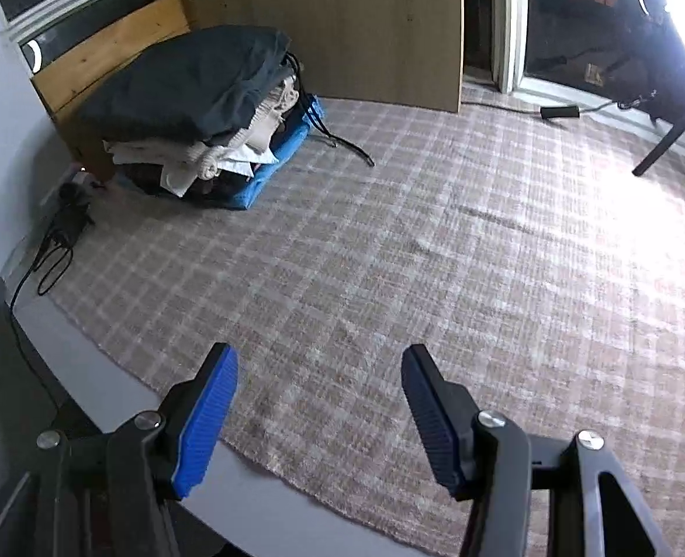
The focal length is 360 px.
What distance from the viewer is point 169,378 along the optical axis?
0.33 m

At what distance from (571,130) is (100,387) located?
784 millimetres

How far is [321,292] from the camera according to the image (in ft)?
1.23

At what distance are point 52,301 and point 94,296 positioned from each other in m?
0.10

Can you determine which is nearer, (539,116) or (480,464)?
(480,464)

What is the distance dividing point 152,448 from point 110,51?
768 mm

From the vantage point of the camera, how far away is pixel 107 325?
381mm

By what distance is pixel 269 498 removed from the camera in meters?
0.26

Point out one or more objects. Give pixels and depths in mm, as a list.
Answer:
- counter (111,374): 341 mm
- checked cloth (433,276): 367 mm

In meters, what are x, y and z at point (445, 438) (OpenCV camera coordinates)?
(0.026, 0.039, 0.080)

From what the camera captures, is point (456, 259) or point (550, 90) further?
point (550, 90)

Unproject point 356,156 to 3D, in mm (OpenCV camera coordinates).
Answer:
(22, -173, 492)

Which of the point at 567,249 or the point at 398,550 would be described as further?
the point at 567,249

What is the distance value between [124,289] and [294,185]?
0.892 ft

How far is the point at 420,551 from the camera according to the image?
223 mm

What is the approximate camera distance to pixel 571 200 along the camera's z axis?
40.0cm

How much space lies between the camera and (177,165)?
1.270 feet

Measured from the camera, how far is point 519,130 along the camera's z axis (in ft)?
1.61
